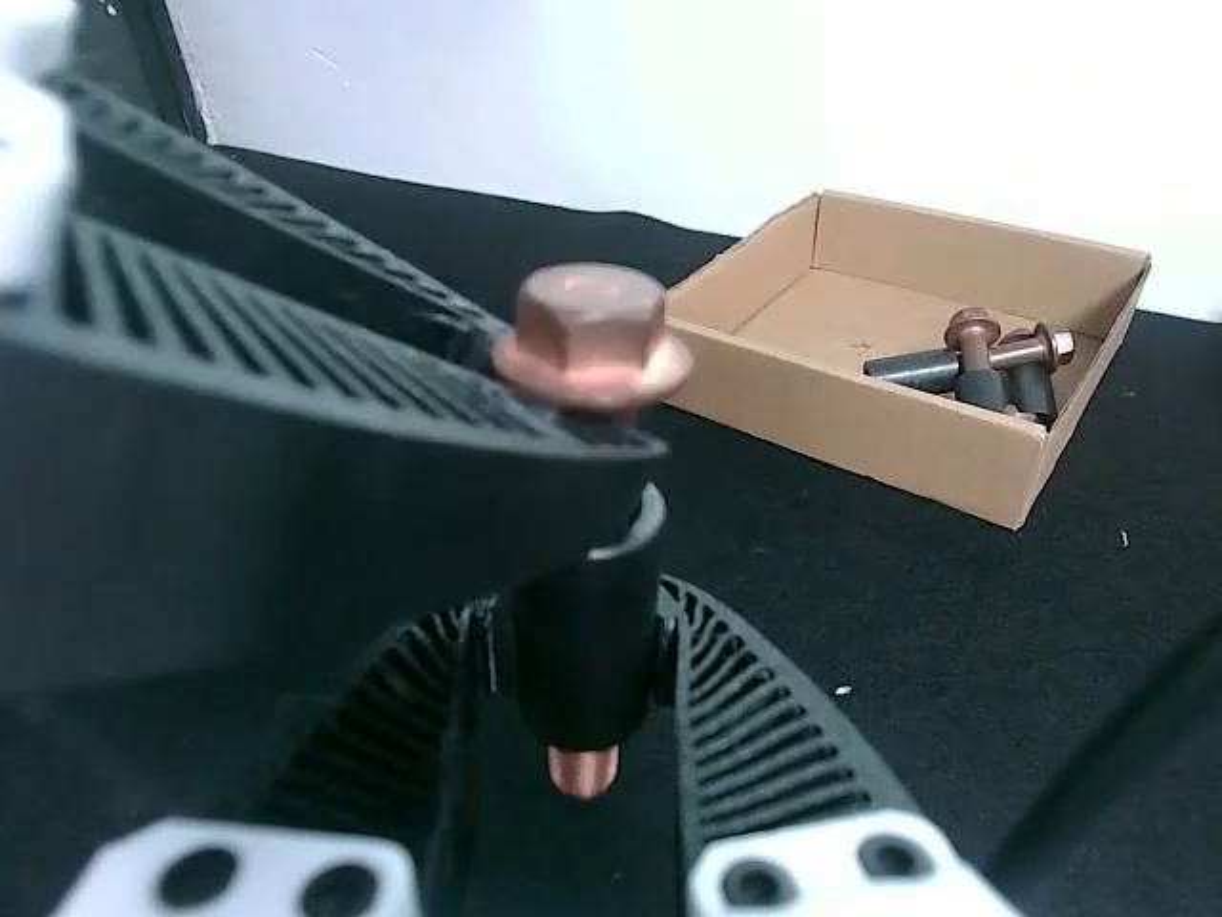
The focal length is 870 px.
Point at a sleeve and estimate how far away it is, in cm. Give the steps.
Location: (575, 640)
Opposite edges: (508, 613), (657, 622)
Apparent span = sqrt((657 - 508)^2 + (622 - 613)^2) = 149 px
Real span: about 2.0 cm
Depth = focal length * real span / apparent span = 870 * 2.0 / 149 = 11.7 cm
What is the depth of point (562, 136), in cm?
51.5
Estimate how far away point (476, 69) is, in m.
0.52
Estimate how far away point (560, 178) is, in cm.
53.2
